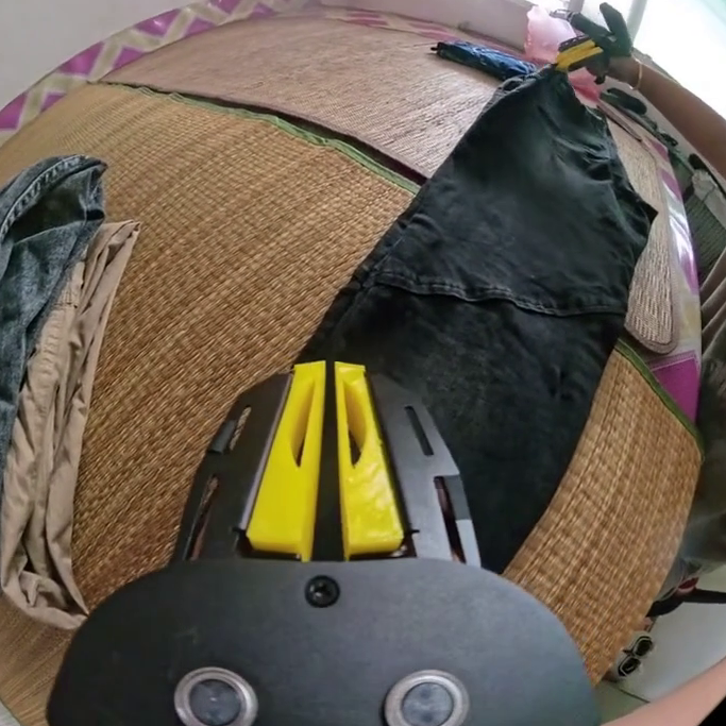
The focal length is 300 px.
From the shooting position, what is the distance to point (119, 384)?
22.8 centimetres

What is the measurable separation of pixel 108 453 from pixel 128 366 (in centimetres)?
8.7

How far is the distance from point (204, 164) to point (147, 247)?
16.4 centimetres

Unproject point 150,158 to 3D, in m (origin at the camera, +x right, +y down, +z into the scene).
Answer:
(-0.346, -0.348, 0.351)

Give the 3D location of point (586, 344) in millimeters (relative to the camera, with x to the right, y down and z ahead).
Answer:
(248, -20, 284)

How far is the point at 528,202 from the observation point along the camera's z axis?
364mm

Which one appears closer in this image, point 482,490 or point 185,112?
point 482,490

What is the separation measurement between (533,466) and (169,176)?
0.572m

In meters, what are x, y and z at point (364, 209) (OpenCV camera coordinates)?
(0.004, -0.178, 0.324)

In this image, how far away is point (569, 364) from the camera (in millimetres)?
275

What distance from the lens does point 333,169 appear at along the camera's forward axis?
0.347 m

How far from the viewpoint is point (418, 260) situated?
0.965 feet

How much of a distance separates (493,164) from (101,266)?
0.562m

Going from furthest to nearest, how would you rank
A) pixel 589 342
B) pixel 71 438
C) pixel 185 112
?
pixel 185 112 > pixel 589 342 > pixel 71 438

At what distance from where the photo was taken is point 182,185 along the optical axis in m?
0.324

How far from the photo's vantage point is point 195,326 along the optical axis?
255 mm

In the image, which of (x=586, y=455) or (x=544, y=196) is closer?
(x=586, y=455)

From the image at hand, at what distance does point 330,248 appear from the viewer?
29.8 cm

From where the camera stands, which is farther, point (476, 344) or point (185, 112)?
point (185, 112)

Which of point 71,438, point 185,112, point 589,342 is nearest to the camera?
point 71,438

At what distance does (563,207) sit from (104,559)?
717 millimetres

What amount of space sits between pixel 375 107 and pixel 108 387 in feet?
2.050

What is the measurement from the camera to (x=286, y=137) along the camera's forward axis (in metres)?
0.374
